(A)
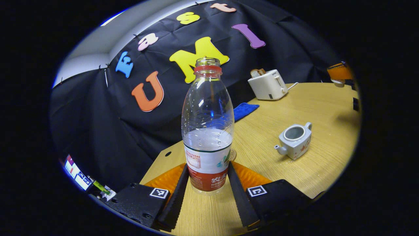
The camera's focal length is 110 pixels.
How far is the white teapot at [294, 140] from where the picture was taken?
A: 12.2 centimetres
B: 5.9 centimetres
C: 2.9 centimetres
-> A
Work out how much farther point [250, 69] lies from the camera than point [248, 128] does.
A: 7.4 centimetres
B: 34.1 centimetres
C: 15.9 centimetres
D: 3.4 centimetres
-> C
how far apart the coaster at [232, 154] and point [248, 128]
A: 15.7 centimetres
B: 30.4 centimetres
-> A
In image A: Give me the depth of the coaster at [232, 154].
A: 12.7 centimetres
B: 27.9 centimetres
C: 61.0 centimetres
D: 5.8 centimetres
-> B
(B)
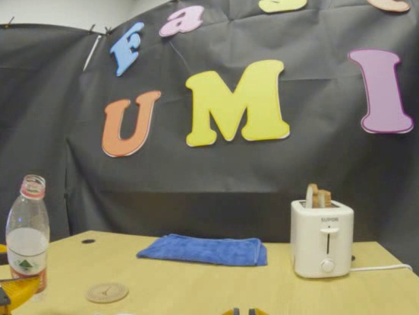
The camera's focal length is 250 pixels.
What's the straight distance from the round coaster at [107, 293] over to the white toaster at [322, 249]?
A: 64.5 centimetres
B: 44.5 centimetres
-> B
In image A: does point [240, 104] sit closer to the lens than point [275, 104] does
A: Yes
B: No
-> B
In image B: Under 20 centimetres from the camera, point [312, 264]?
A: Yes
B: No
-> B
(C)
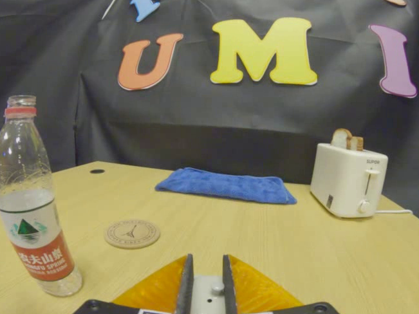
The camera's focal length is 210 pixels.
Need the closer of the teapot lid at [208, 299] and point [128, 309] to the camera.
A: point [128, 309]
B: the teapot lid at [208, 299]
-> A
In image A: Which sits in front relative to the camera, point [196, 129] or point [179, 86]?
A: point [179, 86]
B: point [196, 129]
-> B
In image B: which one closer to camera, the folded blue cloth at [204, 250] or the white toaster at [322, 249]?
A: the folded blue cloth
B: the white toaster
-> B
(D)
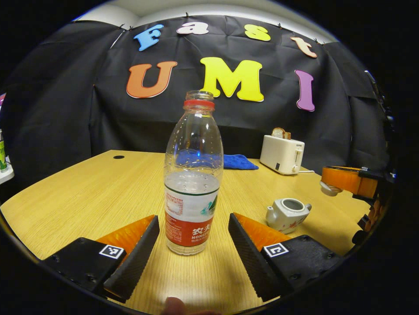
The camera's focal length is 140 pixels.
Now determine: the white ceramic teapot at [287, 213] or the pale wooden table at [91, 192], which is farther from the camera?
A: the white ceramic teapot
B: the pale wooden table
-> B
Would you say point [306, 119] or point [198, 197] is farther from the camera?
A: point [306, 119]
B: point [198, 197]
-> A
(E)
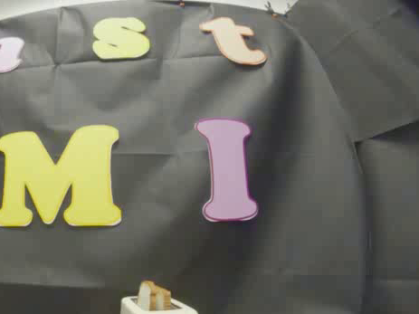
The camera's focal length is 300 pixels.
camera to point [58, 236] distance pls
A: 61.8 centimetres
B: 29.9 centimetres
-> A
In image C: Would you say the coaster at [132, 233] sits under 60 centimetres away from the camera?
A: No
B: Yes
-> B
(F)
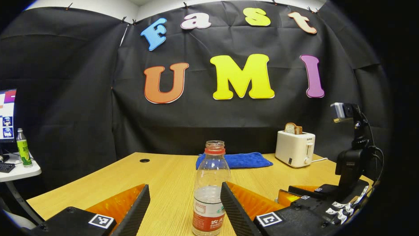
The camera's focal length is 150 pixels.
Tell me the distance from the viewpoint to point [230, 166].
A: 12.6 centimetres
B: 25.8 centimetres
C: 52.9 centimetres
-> C
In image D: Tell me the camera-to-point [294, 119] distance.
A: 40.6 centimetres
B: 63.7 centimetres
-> B
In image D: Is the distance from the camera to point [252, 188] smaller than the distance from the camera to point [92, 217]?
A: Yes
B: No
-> B
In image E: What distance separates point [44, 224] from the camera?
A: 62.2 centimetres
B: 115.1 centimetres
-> A
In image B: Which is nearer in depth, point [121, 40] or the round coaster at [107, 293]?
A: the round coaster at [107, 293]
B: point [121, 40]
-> A
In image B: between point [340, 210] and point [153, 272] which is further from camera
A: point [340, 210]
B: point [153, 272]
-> B
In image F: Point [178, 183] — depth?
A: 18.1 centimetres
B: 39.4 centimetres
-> B
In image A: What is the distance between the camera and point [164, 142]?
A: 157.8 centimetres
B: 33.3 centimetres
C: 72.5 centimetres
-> C
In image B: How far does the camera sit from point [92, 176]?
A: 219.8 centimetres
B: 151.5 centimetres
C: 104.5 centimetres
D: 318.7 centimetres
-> C
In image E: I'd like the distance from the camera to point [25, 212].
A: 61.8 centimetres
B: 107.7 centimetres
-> A
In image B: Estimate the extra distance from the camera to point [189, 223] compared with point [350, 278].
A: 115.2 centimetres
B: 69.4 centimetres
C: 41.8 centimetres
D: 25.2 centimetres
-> C
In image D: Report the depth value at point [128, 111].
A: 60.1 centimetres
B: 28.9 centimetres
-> A
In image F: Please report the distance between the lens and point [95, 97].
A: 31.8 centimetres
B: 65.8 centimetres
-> B
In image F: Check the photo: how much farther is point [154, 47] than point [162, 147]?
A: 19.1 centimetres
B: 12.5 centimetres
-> B
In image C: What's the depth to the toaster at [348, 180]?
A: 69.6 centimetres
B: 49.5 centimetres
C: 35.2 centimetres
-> C
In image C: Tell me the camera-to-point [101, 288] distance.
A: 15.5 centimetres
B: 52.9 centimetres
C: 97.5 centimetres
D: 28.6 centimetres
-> A
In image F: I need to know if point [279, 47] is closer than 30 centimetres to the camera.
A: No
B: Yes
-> A
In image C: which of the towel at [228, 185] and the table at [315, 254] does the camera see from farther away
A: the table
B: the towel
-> B
